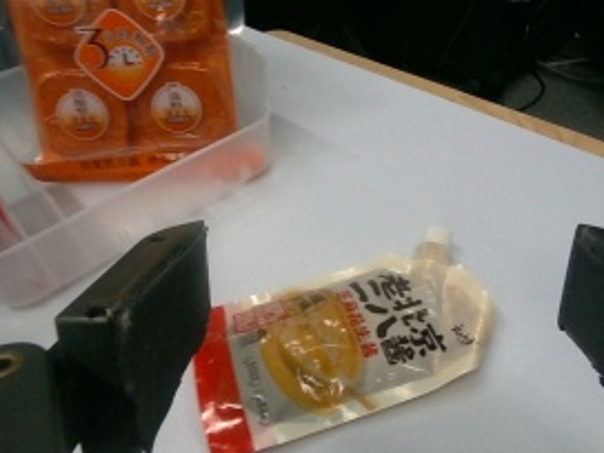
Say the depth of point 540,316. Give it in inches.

10.3

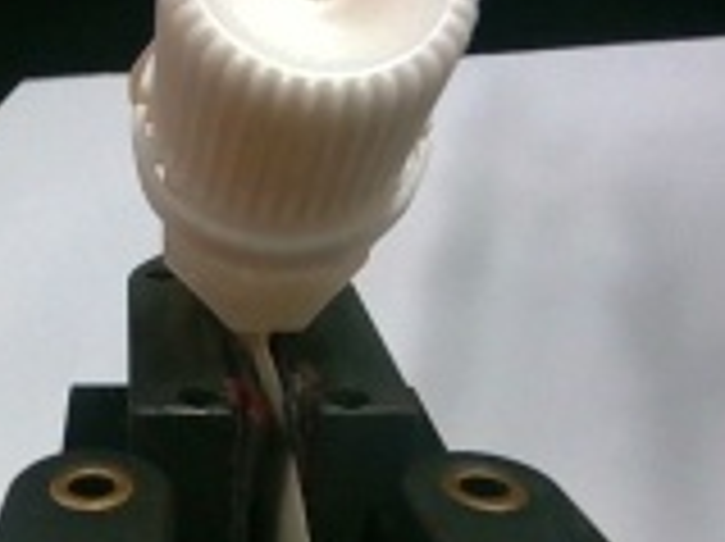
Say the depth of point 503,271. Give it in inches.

17.4

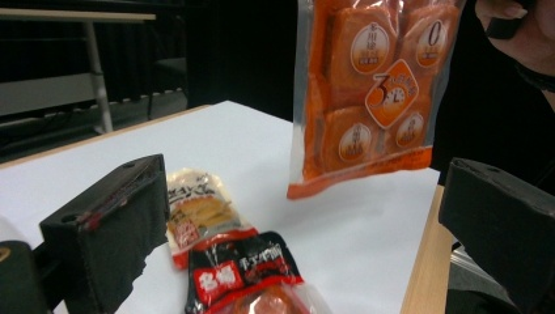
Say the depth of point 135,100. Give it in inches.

92.5

